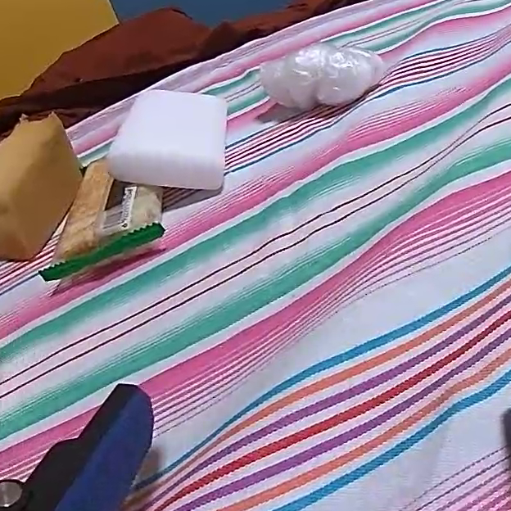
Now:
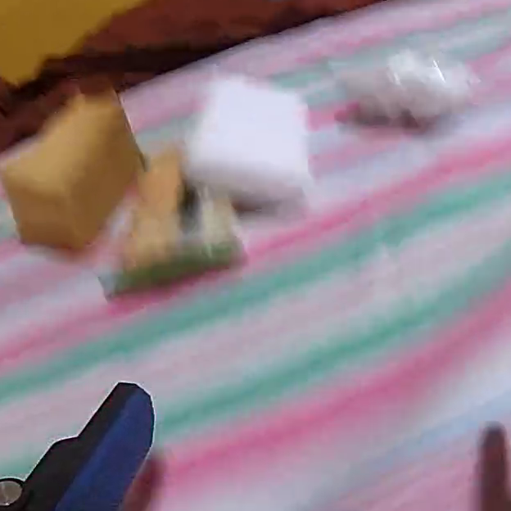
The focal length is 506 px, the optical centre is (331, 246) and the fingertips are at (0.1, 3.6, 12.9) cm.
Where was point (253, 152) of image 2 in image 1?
[171, 145]
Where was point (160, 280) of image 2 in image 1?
[95, 267]
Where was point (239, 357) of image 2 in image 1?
[158, 320]
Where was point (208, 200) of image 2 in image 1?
[135, 195]
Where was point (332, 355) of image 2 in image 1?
[236, 307]
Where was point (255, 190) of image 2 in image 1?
[173, 179]
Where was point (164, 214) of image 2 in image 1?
[96, 212]
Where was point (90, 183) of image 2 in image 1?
[33, 192]
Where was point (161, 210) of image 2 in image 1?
[94, 209]
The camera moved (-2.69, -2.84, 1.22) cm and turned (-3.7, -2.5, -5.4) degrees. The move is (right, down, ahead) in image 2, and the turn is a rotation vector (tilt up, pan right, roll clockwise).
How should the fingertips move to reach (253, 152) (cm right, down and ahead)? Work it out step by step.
Match in image 1: (171, 145)
Lens distortion: too large to triangulate
Estimated depth ~ 22.0 cm
Right of the camera = (x - centre x) * depth / focal length = (253 - 331) * 22.0 / 506 = -3.4 cm
Down from the camera = (y - centre y) * depth / focal length = (152 - 246) * 22.0 / 506 = -4.1 cm
From the fingertips = (right, down, depth) - fingertips = (-3.4, -4.1, 22.0) - (0.1, 3.6, 12.9) = (-3.5, -7.7, 9.1) cm
Between the fingers? no
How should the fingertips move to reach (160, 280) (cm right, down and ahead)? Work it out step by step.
Match in image 1: (95, 267)
Lens distortion: noticeable, but triangulation still works here
Without the rotation = (95, 267) rotated by (3.7, 2.5, 5.4) degrees = (122, 213)
Shift in y = 213 - 280 = -67 px
Pixels from centre = 213 - 246 = -33 px
Depth = (focal length * move down - pixels from centre * move ahead) / shift = (506 * (-2.84) - (-33) * 1.22) / (-67) = (-1437.04 - (-40.26)) / (-67) = -1396.78 / (-67) = 20.8 cm
Right of the camera ~ -7.3 cm
Down from the camera ~ 1.5 cm
From the fingertips = (right, down, depth) - fingertips = (-7.3, 1.5, 20.8) - (0.1, 3.6, 12.9) = (-7.4, -2.1, 7.9) cm
Between the fingers? no
